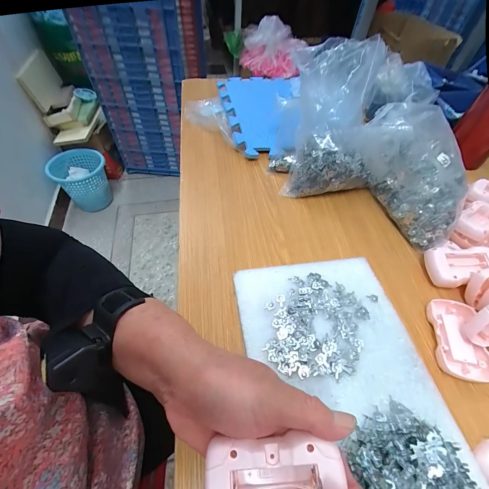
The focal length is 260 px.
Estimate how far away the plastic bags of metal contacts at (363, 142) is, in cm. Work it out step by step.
Endpoints: (421, 64), (421, 250)
Physical span ~ 27.5 cm
Span in pixels = 250 - 64 = 186 px
Distance = focal length * physical span / span in pixels = 260 * 27.5 / 186 = 38.4 cm
